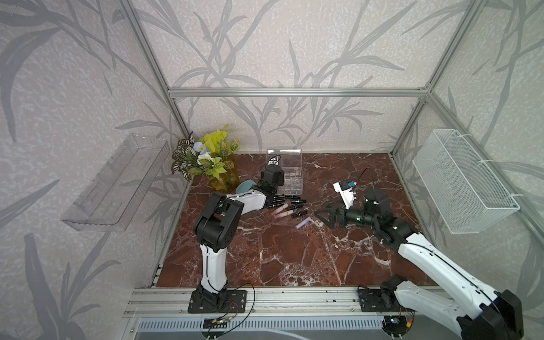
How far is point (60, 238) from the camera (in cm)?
53.2
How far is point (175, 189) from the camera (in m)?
1.067
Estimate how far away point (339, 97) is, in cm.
102.0
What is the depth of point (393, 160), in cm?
123.8
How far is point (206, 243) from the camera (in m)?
0.557
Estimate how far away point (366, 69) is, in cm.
91.3
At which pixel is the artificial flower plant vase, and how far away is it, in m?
(212, 155), 0.908 m
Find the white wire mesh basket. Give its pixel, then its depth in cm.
(471, 201), 61.7 cm
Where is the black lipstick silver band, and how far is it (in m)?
(295, 215), 0.967 m
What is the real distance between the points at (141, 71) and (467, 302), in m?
1.208
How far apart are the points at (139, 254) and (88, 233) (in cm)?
24.4
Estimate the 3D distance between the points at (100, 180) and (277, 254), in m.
0.658
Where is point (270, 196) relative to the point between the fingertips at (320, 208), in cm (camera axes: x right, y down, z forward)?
-17.6, -4.0, 3.0
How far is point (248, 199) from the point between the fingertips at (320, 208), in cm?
26.1
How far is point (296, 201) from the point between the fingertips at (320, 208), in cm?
28.1
